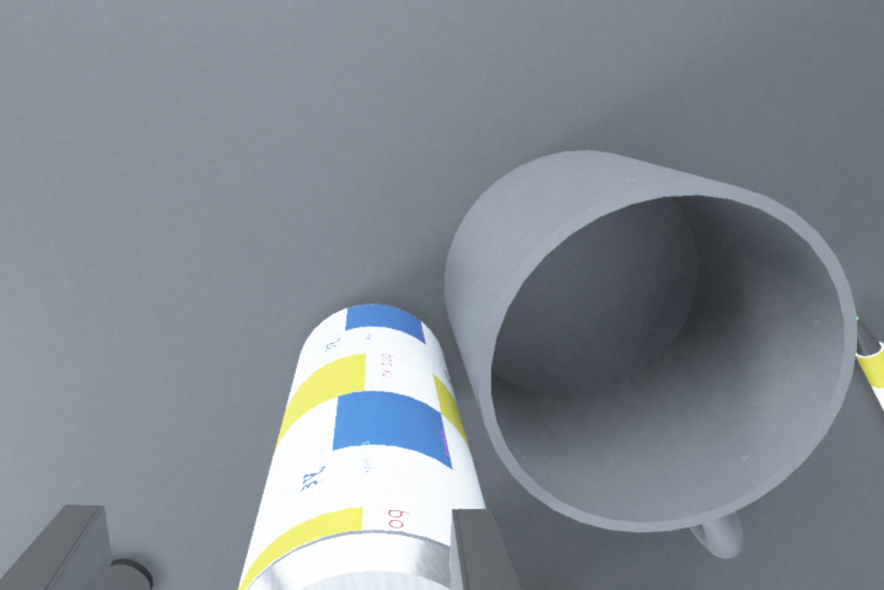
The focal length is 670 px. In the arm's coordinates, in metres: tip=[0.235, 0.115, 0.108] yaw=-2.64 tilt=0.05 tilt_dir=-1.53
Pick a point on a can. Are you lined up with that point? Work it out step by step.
Can: at (365, 462)
Going straight down, the gripper lands at: (327, 298)
Error right in the picture ≈ 0.013 m
Error up in the picture ≈ -0.001 m
Picture right, in the arm's axes = (cos(yaw), sin(yaw)) = (cos(-2.64), sin(-2.64)) = (-0.877, -0.481)
Picture up, in the arm's axes = (-sin(yaw), cos(yaw)) = (0.481, -0.877)
Move = error right * picture right + error up * picture up = 0.013 * (-0.877, -0.481) + (-0.001) * (0.481, -0.877) = (-0.012, -0.005) m
New position = tip + move = (0.235, 0.115) + (-0.012, -0.005) = (0.223, 0.110) m
Distance to move = sqrt((-0.012)^2 + (-0.005)^2) = 0.013 m
Lined up (within 0.02 m)? 0.013 < 0.02, so yes
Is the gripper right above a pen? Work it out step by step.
Pen: at (880, 375)
Going straight down, the gripper lands at: (327, 298)
Error right in the picture ≈ 0.196 m
Error up in the picture ≈ -0.024 m
Picture right, in the arm's axes = (cos(yaw), sin(yaw)) = (cos(-2.64), sin(-2.64)) = (-0.877, -0.481)
Picture up, in the arm's axes = (-sin(yaw), cos(yaw)) = (0.481, -0.877)
Move = error right * picture right + error up * picture up = 0.196 * (-0.877, -0.481) + (-0.024) * (0.481, -0.877) = (-0.183, -0.073) m
New position = tip + move = (0.235, 0.115) + (-0.183, -0.073) = (0.052, 0.042) m
Distance to move = sqrt((-0.183)^2 + (-0.073)^2) = 0.197 m
Lined up (within 0.02 m)? 0.197 >= 0.02, so no
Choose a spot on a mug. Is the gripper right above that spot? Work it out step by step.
Mug: at (647, 341)
Going straight down, the gripper lands at: (327, 298)
Error right in the picture ≈ 0.114 m
Error up in the picture ≈ -0.013 m
Picture right, in the arm's axes = (cos(yaw), sin(yaw)) = (cos(-2.64), sin(-2.64)) = (-0.877, -0.481)
Picture up, in the arm's axes = (-sin(yaw), cos(yaw)) = (0.481, -0.877)
Move = error right * picture right + error up * picture up = 0.114 * (-0.877, -0.481) + (-0.013) * (0.481, -0.877) = (-0.106, -0.043) m
New position = tip + move = (0.235, 0.115) + (-0.106, -0.043) = (0.129, 0.072) m
Distance to move = sqrt((-0.106)^2 + (-0.043)^2) = 0.114 m
Lined up (within 0.02 m)? 0.114 >= 0.02, so no
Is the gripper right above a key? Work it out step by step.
Key: at (127, 577)
Going straight down, the gripper lands at: (327, 298)
Error right in the picture ≈ -0.081 m
Error up in the picture ≈ -0.114 m
Picture right, in the arm's axes = (cos(yaw), sin(yaw)) = (cos(-2.64), sin(-2.64)) = (-0.877, -0.481)
Picture up, in the arm's axes = (-sin(yaw), cos(yaw)) = (0.481, -0.877)
Move = error right * picture right + error up * picture up = -0.081 * (-0.877, -0.481) + (-0.114) * (0.481, -0.877) = (0.016, 0.139) m
New position = tip + move = (0.235, 0.115) + (0.016, 0.139) = (0.251, 0.254) m
Distance to move = sqrt(0.016^2 + 0.139^2) = 0.140 m
Lined up (within 0.02 m)? 0.140 >= 0.02, so no
